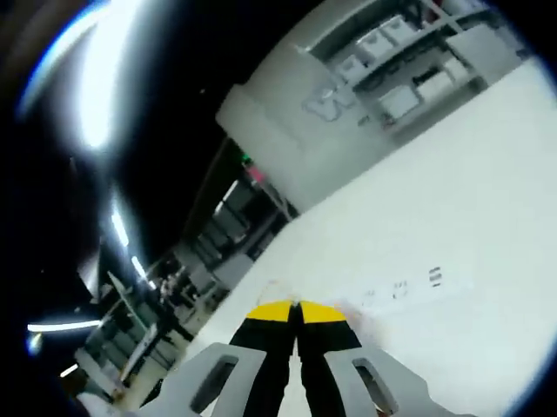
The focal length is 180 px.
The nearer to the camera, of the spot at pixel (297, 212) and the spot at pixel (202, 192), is the spot at pixel (297, 212).
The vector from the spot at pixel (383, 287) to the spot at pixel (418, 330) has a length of 0.08 meters.
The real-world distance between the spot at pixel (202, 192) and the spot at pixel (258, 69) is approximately 2.97 meters.
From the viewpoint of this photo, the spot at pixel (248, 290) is 0.57 meters away.
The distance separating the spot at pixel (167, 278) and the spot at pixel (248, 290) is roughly 3.83 meters.
